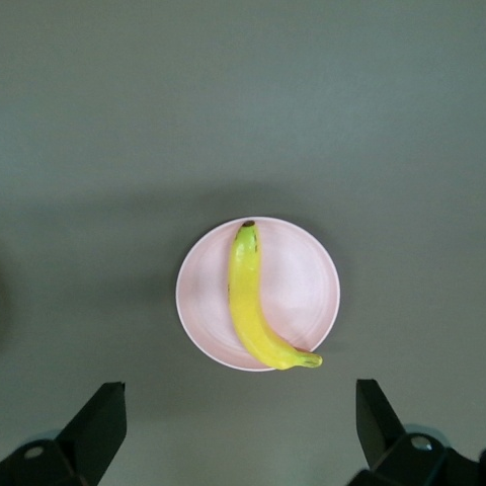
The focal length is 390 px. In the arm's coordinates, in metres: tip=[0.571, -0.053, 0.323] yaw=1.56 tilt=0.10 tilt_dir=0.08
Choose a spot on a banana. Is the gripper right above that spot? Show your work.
Banana: at (256, 334)
Where the gripper would land: (252, 243)
Offset right in the image ≈ 0.004 m
Offset up in the image ≈ -0.112 m
Image right, in the arm's axes = (cos(yaw), sin(yaw)) = (cos(1.56), sin(1.56)) = (0.011, 1.000)
Image up, in the arm's axes = (-sin(yaw), cos(yaw)) = (-1.000, 0.011)
Move = offset right × image right + offset up × image up = 0.004 × (0.011, 1.000) + (-0.112) × (-1.000, 0.011) = (0.112, 0.003) m
Target = tip + move = (0.571, -0.053) + (0.112, 0.003) = (0.683, -0.050) m
Distance to move = √(0.112² + 0.003²) = 0.112 m
Lined up (within 0.02 m)? 0.112 ≥ 0.02, so no
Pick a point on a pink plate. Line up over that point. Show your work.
Pink plate: at (299, 286)
Where the gripper would land: (252, 243)
Offset right in the image ≈ 0.058 m
Offset up in the image ≈ -0.064 m
Image right, in the arm's axes = (cos(yaw), sin(yaw)) = (cos(1.56), sin(1.56)) = (0.011, 1.000)
Image up, in the arm's axes = (-sin(yaw), cos(yaw)) = (-1.000, 0.011)
Move = offset right × image right + offset up × image up = 0.058 × (0.011, 1.000) + (-0.064) × (-1.000, 0.011) = (0.065, 0.057) m
Target = tip + move = (0.571, -0.053) + (0.065, 0.057) = (0.636, 0.004) m
Distance to move = √(0.065² + 0.057²) = 0.086 m
Lined up before moving (within 0.02 m)? 0.086 ≥ 0.02, so no
